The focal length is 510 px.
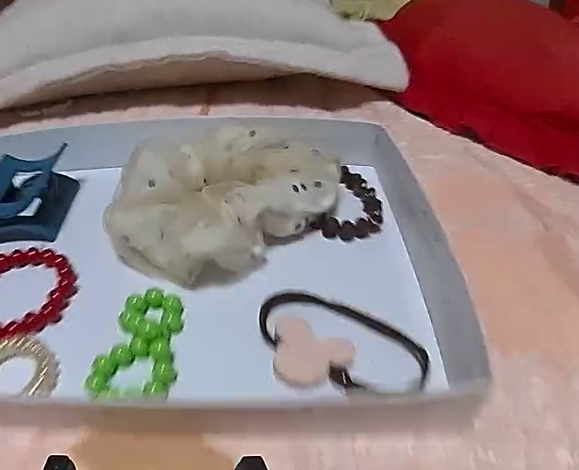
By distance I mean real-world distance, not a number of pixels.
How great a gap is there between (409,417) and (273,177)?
0.139 metres

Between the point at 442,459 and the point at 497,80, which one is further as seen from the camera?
the point at 497,80

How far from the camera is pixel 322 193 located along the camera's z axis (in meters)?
0.282

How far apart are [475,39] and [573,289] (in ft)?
0.894

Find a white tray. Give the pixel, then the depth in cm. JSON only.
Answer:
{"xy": [425, 220], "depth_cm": 26.5}

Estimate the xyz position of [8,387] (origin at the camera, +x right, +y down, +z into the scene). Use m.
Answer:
(-0.118, 0.063, 0.186)

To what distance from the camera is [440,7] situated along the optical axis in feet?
1.618

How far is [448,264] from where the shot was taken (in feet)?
0.769

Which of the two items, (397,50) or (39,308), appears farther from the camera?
(397,50)

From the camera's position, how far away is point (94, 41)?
0.377 metres

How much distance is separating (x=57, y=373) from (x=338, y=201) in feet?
0.622

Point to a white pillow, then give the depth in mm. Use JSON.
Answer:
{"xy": [183, 28], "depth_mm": 381}

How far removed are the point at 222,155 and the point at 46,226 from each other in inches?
4.22

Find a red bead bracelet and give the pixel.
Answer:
[15, 293]

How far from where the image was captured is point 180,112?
40.9 cm

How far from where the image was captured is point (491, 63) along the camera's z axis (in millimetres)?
421

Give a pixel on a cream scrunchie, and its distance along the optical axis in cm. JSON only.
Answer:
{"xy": [215, 201], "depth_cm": 25.1}

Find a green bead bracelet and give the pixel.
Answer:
(136, 347)

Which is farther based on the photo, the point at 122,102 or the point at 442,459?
the point at 122,102

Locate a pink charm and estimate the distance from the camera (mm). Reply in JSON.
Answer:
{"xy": [340, 342], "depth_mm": 224}

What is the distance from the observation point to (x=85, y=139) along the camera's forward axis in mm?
330

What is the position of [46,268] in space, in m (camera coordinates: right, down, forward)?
(-0.126, 0.015, 0.247)

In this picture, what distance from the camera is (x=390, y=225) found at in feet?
0.973
